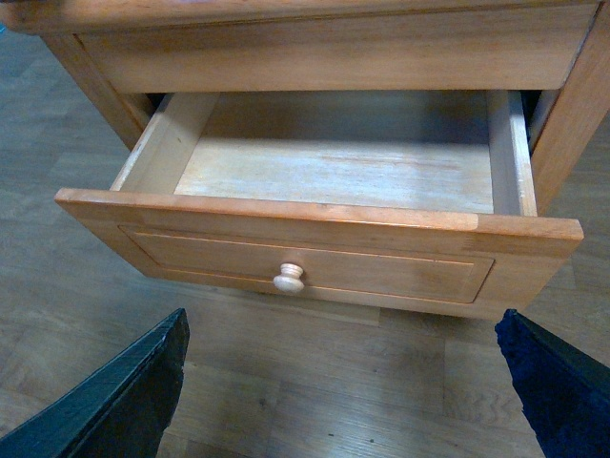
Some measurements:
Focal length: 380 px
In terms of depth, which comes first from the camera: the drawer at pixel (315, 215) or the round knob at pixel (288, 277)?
The drawer.

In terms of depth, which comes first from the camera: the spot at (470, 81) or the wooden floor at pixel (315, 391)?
The spot at (470, 81).

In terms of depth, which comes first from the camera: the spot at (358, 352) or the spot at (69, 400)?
The spot at (69, 400).

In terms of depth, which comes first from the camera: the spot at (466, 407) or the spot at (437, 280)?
The spot at (437, 280).

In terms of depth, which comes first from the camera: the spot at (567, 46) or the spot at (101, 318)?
The spot at (567, 46).

